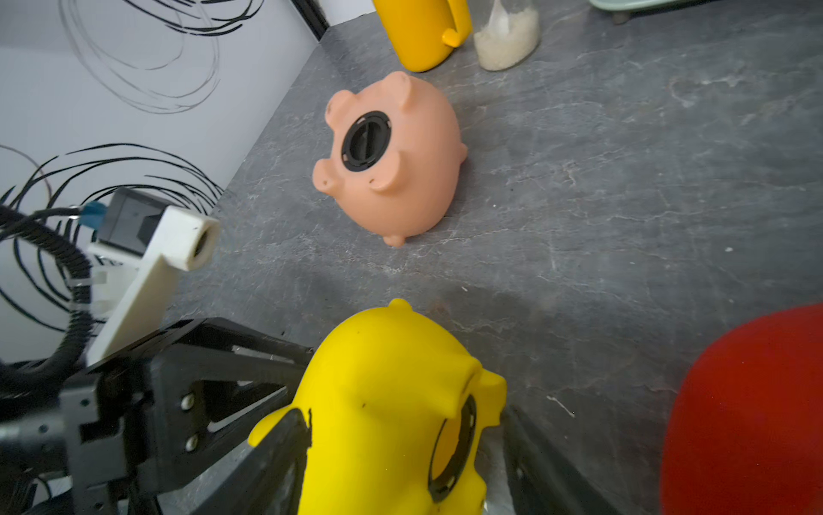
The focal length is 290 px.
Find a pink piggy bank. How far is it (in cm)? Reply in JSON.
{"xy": [401, 170], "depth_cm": 17.7}
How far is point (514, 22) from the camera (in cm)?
26.7
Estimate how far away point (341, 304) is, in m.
0.278
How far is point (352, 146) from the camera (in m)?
0.212
